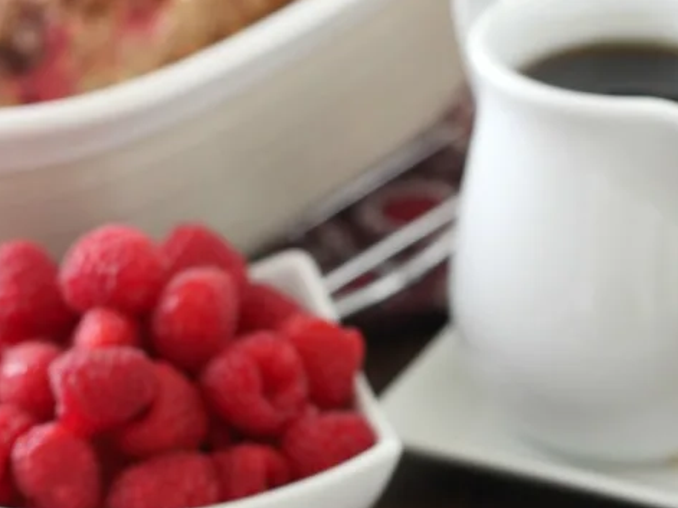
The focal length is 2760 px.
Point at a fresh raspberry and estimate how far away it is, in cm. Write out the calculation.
Position in the image: (164, 485)
Edge pixels: (105, 498), (216, 477)
Apparent size = √((216 − 105)² + (498 − 477)²) = 113 px
Real size ≈ 2.3 cm
Depth = focal length × real size / apparent size = 2760 × 2.3 / 113 = 56.2 cm
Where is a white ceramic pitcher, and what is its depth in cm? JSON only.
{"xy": [619, 218], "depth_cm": 57.2}
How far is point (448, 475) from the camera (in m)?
0.625
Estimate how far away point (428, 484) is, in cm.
62.2
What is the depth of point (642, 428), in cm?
59.3
